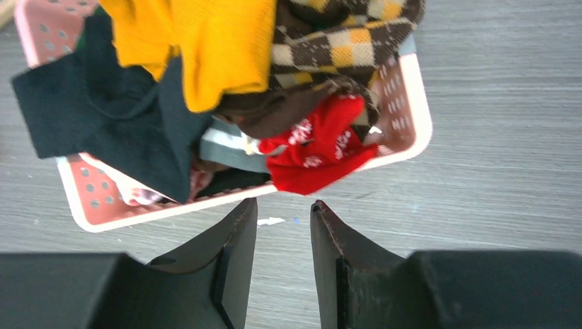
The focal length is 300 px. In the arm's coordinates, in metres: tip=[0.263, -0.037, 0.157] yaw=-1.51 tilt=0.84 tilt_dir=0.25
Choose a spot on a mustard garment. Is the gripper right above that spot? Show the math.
Mustard garment: pixel (206, 48)
Where the gripper would land: (297, 191)
Error right in the picture ≈ -0.047 m
Error up in the picture ≈ 0.086 m
Picture right, in the arm's axes = (cos(yaw), sin(yaw)) = (cos(-1.51), sin(-1.51)) = (0.061, -0.998)
Picture up, in the arm's axes = (-sin(yaw), cos(yaw)) = (0.998, 0.061)
Move = error right * picture right + error up * picture up = -0.047 * (0.061, -0.998) + 0.086 * (0.998, 0.061) = (0.083, 0.052) m
New position = tip + move = (0.263, -0.037) + (0.083, 0.052) = (0.346, 0.015) m
Distance to move = sqrt(0.083^2 + 0.052^2) = 0.098 m
Lined up (within 0.02 m)? 0.098 >= 0.02, so no
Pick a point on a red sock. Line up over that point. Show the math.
Red sock: pixel (302, 177)
Where the gripper would land: (297, 191)
Error right in the picture ≈ 0.003 m
Error up in the picture ≈ 0.010 m
Picture right, in the arm's axes = (cos(yaw), sin(yaw)) = (cos(-1.51), sin(-1.51)) = (0.061, -0.998)
Picture up, in the arm's axes = (-sin(yaw), cos(yaw)) = (0.998, 0.061)
Move = error right * picture right + error up * picture up = 0.003 * (0.061, -0.998) + 0.010 * (0.998, 0.061) = (0.010, -0.002) m
New position = tip + move = (0.263, -0.037) + (0.010, -0.002) = (0.273, -0.039) m
Distance to move = sqrt(0.010^2 + (-0.002)^2) = 0.010 m
Already lined up (within 0.02 m)? 0.010 < 0.02, so yes
